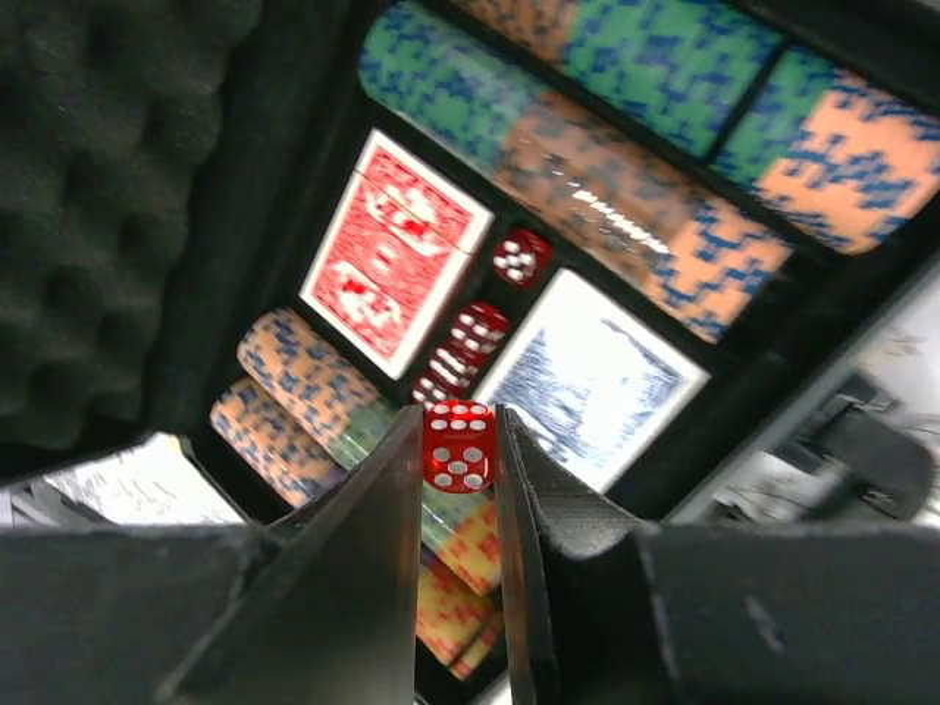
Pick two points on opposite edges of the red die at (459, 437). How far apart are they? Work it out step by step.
Physical size ≈ 2.4 cm
Opposite edges: (459, 400), (459, 492)
Size in the image = 492 − 400 = 92 px
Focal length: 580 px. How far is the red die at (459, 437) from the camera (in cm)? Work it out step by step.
Depth = focal length × physical size ÷ size in the image = 580 × 2.4 ÷ 92 = 15.1 cm
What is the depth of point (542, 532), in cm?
7.1
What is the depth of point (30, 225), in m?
0.202
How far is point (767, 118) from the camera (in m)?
0.160
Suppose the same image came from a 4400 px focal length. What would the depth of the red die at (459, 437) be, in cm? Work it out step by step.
Depth = focal length × physical size ÷ size in the image = 4400 × 2.4 ÷ 92 = 114.8 cm
